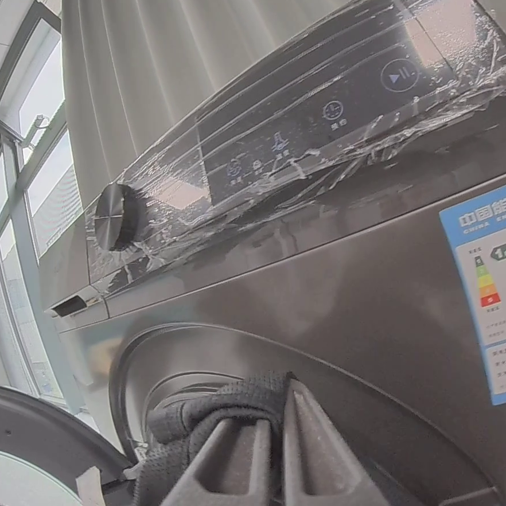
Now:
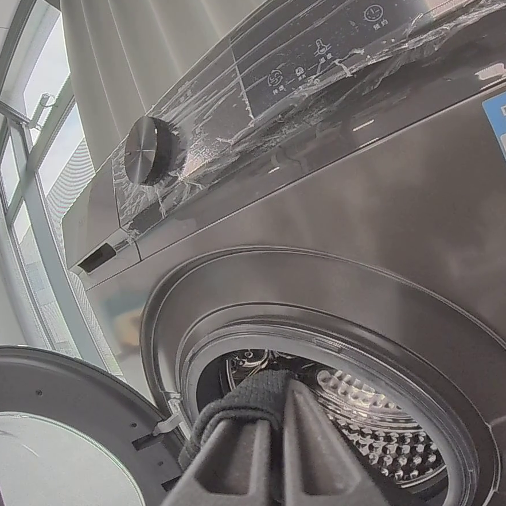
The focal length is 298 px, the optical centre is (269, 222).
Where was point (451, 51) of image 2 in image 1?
[410, 156]
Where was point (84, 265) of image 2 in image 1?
[58, 309]
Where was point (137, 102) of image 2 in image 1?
[127, 141]
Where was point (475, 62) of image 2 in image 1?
[436, 168]
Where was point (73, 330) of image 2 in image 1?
[49, 352]
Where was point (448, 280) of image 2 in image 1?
[395, 380]
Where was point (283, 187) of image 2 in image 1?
[239, 275]
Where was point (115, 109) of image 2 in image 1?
[105, 144]
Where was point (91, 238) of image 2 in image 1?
[67, 284]
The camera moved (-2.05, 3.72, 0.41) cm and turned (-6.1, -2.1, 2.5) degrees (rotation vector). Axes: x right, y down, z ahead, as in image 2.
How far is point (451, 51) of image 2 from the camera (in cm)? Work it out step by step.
Same point in image 1: (410, 156)
Lens distortion: too large to triangulate
Estimated depth ≈ 12.3 cm
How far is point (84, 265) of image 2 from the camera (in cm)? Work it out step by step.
Same point in image 1: (58, 309)
Lens distortion: too large to triangulate
Estimated depth ≈ 38.0 cm
